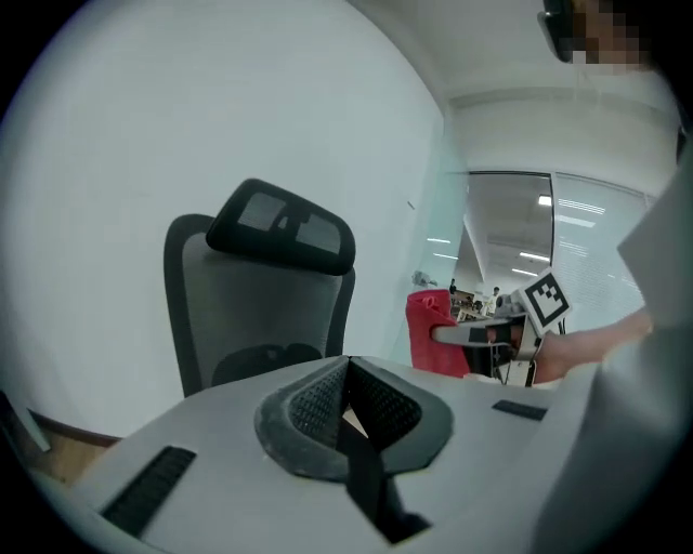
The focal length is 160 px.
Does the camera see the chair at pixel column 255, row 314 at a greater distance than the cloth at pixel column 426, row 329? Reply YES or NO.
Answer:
YES
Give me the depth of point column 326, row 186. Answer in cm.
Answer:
53.2 centimetres
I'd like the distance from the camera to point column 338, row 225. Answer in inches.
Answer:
17.2 inches
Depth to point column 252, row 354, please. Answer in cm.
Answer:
33.3 centimetres
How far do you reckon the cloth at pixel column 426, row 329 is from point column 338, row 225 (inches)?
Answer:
13.4 inches
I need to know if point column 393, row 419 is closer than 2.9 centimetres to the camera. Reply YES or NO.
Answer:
NO
